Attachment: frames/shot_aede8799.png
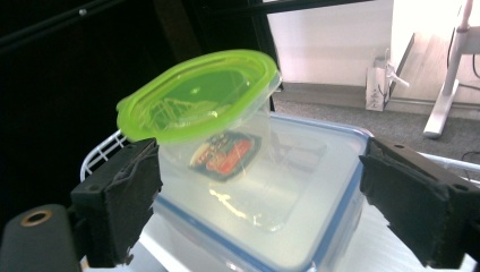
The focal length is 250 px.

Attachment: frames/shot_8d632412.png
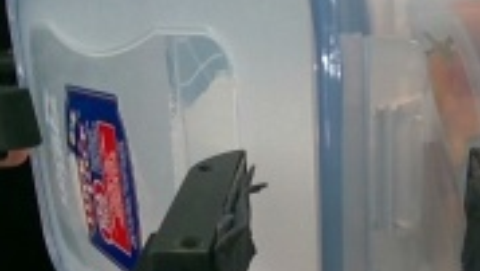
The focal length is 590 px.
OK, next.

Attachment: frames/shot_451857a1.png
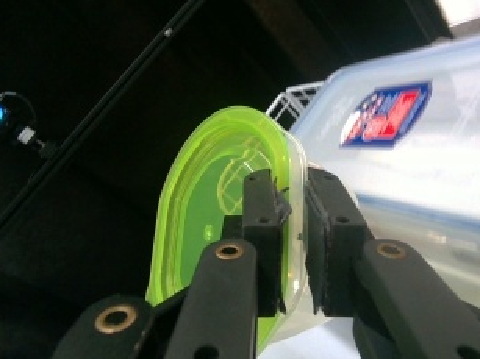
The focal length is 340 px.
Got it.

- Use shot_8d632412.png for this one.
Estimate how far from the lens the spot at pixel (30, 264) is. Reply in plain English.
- The spot at pixel (30, 264) lies at roughly 125.3 cm from the camera.
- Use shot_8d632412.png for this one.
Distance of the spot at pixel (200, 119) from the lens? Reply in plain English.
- The image puts the spot at pixel (200, 119) at a depth of 16.1 cm.
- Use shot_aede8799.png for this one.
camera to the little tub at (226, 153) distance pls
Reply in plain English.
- Along the camera's viewing axis, the little tub at (226, 153) is 20.0 cm out.
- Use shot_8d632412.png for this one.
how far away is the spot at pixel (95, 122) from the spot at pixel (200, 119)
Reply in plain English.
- A straight line from the spot at pixel (200, 119) to the spot at pixel (95, 122) would be 7.9 cm long.
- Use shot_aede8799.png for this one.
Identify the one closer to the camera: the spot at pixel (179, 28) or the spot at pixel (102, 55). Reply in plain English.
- In the comparison between the spot at pixel (179, 28) and the spot at pixel (102, 55), the closer to the camera is the spot at pixel (102, 55).
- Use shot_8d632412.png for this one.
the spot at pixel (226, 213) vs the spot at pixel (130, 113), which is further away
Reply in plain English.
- Checking the spot at pixel (226, 213) against the spot at pixel (130, 113), the farther from the camera turns out to be the spot at pixel (130, 113).
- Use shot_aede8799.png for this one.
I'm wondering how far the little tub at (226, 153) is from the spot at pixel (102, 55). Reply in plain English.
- The direct distance between the spot at pixel (102, 55) and the little tub at (226, 153) works out to 109.1 cm.
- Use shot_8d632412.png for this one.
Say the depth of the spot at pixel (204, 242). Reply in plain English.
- The distance from the camera to the spot at pixel (204, 242) is 7.5 cm.
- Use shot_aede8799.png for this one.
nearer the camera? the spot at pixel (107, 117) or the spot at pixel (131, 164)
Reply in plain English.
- In the comparison between the spot at pixel (107, 117) and the spot at pixel (131, 164), the closer to the camera is the spot at pixel (131, 164).
